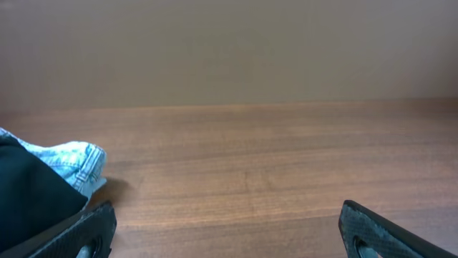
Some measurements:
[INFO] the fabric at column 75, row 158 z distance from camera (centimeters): 29
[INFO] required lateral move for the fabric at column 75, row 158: left
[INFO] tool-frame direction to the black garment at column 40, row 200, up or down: down
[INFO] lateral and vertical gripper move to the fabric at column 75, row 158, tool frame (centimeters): left 20 / down 9
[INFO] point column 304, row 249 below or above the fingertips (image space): below
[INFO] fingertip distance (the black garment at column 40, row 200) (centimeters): 22
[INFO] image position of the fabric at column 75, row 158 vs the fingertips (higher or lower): higher
